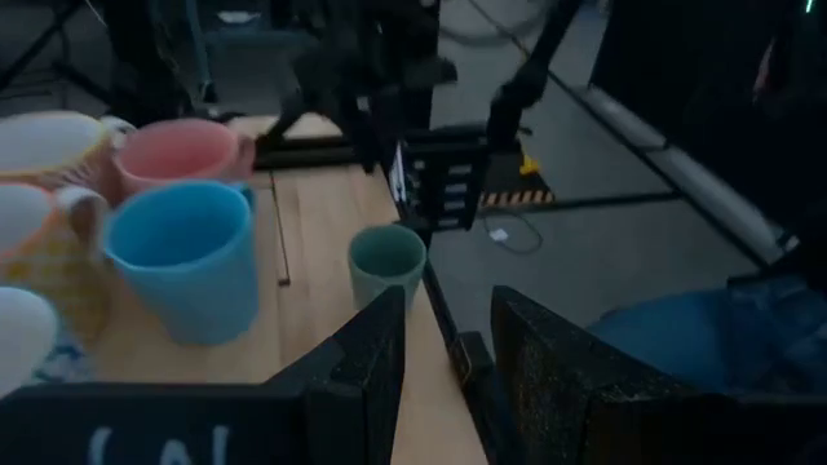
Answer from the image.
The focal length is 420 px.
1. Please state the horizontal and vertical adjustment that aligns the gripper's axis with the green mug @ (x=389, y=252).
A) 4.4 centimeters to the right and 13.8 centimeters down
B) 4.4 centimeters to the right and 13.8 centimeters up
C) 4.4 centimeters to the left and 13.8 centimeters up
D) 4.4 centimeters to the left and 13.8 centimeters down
D) 4.4 centimeters to the left and 13.8 centimeters down
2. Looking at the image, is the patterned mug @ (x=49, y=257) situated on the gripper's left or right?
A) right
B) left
B) left
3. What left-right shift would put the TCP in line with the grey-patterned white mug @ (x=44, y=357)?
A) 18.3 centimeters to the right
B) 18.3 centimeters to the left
B) 18.3 centimeters to the left
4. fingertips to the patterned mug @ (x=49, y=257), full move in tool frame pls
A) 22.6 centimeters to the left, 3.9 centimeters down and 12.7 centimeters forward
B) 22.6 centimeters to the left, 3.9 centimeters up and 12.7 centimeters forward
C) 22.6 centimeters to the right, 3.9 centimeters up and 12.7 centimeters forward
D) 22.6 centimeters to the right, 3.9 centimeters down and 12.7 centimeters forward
A) 22.6 centimeters to the left, 3.9 centimeters down and 12.7 centimeters forward
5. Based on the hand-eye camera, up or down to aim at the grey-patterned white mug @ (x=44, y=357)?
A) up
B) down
B) down
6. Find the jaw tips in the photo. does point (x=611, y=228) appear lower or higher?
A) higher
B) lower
A) higher
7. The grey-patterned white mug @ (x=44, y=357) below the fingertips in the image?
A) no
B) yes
B) yes
